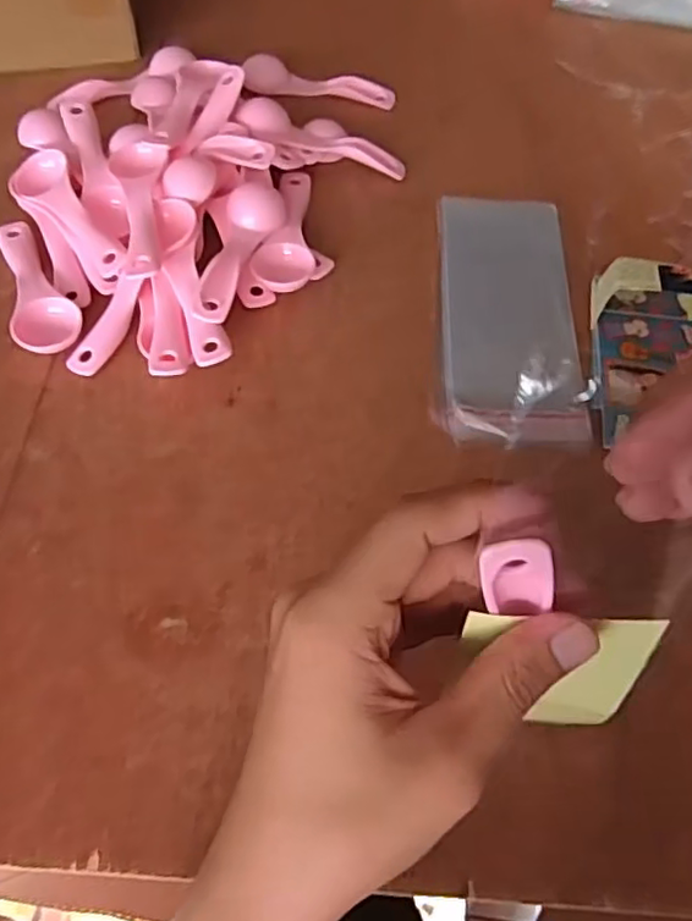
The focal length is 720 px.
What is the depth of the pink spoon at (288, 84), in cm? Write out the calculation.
Edges: (242, 67), (394, 104)
Real size parallel to the image plane ≈ 11.5 cm
Size in pixels = √((394 − 242)² + (104 − 67)²) = 156 px
Depth = focal length × real size / size in pixels = 720 × 11.5 / 156 = 53.1 cm
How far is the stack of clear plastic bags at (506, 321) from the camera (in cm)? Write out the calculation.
Edges: (512, 201), (517, 444)
Real size parallel to the image plane ≈ 14.2 cm
Size in pixels = √((517 − 512)² + (444 − 201)²) = 243 px
Depth = focal length × real size / size in pixels = 720 × 14.2 / 243 = 42.1 cm
